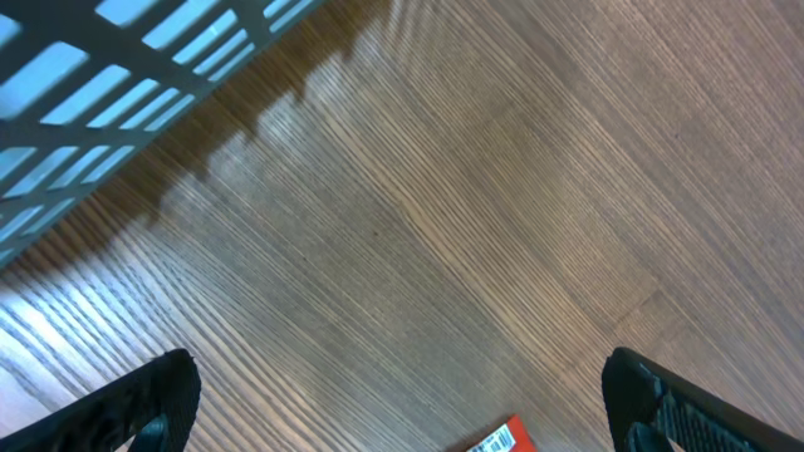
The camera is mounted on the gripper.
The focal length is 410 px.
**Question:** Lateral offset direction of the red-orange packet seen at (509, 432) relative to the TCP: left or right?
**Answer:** I'm going with right.

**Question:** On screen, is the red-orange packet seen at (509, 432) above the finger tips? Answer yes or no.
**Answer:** No.

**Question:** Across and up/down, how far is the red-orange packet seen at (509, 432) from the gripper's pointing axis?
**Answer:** Move 71 mm right and 173 mm down.

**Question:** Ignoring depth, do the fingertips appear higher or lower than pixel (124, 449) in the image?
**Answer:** The fingertips are higher in the image.

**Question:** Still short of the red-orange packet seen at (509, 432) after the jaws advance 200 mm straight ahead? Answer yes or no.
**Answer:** no

